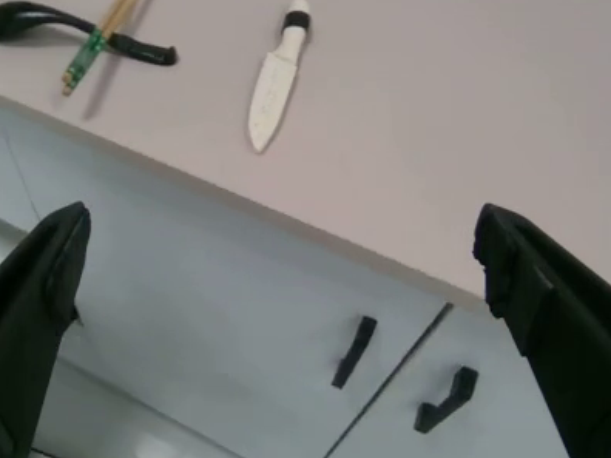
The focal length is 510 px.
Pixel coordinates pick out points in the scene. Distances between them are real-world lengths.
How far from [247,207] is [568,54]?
13.73 inches

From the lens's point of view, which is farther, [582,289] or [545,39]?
[545,39]

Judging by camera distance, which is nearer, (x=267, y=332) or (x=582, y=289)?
(x=582, y=289)

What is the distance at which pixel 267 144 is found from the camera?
348mm

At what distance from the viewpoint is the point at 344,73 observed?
416 mm

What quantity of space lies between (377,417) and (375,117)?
0.842 ft

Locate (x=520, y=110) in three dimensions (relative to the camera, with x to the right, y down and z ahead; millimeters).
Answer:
(169, -94, 420)

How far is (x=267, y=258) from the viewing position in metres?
0.344

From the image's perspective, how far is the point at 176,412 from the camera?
81.6 cm

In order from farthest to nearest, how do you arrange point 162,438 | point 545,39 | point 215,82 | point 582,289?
point 162,438 > point 545,39 > point 215,82 > point 582,289

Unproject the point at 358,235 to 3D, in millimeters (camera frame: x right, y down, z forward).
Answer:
(32, 4, 314)

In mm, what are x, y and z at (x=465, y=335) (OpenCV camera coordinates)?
(94, 64, 314)

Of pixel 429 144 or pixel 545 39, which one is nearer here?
pixel 429 144

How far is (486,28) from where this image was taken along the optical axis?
19.33 inches

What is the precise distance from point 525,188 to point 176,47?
28.6 centimetres

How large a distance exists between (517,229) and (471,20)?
1.453 feet

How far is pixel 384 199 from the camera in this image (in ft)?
1.106

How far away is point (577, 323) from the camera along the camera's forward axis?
0.089 metres

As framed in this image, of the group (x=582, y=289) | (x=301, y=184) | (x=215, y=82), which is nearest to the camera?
(x=582, y=289)

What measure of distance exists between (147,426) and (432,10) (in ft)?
2.732

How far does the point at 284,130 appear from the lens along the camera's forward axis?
1.186ft

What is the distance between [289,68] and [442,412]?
280 millimetres

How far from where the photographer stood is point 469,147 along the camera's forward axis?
38.3 centimetres
